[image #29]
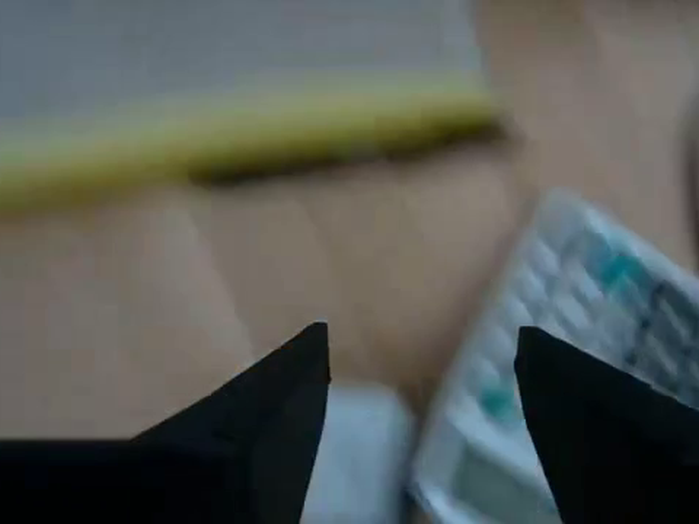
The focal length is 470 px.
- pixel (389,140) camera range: 20.7 cm
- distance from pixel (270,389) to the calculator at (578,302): 15.9 cm
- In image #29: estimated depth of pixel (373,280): 20.3 cm
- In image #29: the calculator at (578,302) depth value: 19.0 cm
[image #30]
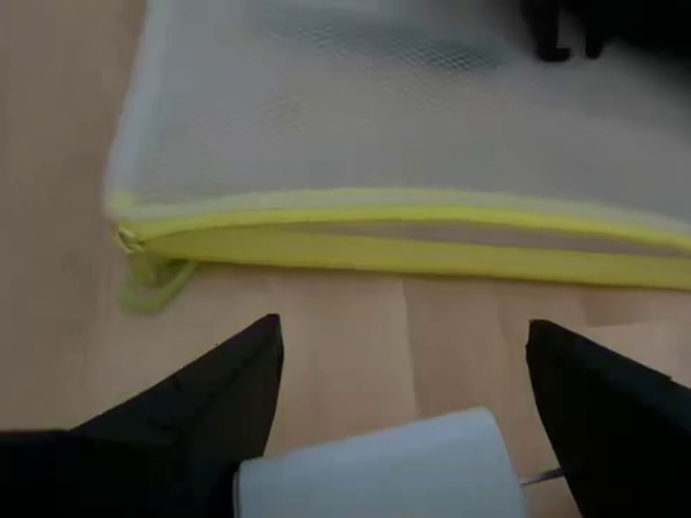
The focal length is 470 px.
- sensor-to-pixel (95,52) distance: 23.0 cm
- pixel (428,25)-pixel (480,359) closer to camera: pixel (480,359)
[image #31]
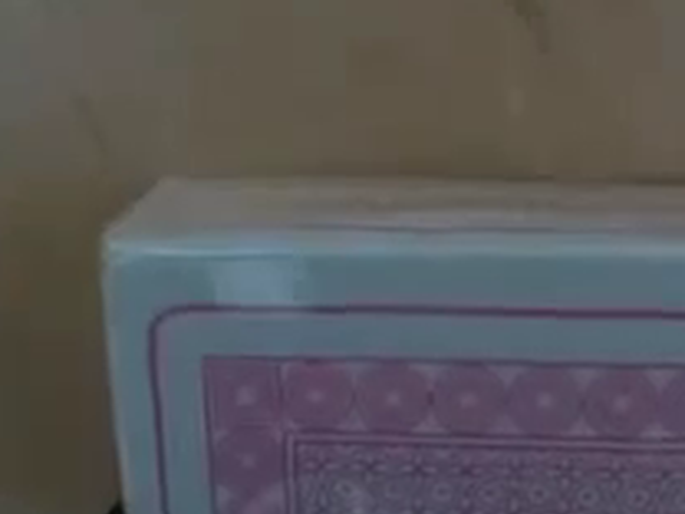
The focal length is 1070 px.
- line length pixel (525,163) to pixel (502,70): 0.8 cm
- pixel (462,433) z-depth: 7.6 cm
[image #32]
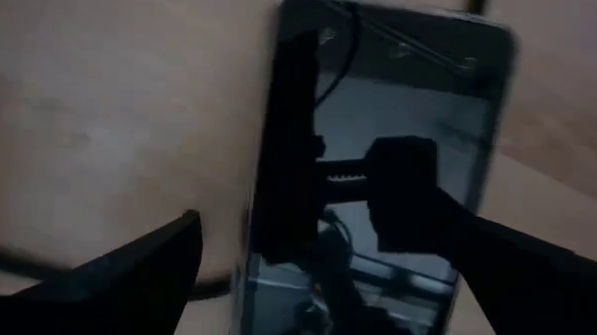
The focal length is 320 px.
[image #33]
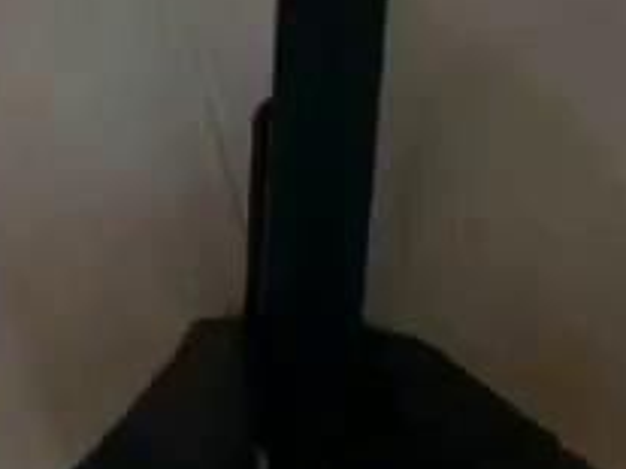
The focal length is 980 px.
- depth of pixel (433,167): 10.1 cm
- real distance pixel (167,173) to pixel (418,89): 2.8 cm
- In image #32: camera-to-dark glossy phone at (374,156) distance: 10.2 cm
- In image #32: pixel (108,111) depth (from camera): 10.0 cm
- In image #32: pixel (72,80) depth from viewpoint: 9.7 cm
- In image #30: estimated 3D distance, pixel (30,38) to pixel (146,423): 24.7 cm
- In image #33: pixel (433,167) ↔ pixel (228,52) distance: 2.4 cm
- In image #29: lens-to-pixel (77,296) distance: 19.4 cm
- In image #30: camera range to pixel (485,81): 25.5 cm
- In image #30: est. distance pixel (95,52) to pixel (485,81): 20.1 cm
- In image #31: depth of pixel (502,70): 9.3 cm
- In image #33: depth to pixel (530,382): 10.3 cm
